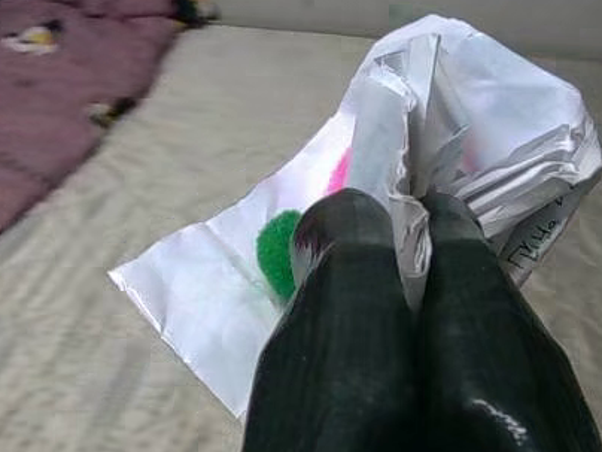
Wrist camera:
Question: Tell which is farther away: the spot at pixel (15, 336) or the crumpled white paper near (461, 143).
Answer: The spot at pixel (15, 336).

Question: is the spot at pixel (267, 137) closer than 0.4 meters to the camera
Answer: Nope.

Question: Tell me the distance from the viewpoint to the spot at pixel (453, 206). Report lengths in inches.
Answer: 4 inches.

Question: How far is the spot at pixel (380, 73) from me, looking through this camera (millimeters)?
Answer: 113 millimeters.

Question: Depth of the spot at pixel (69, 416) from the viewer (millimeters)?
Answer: 530 millimeters.

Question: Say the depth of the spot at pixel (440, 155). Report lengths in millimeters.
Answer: 106 millimeters.

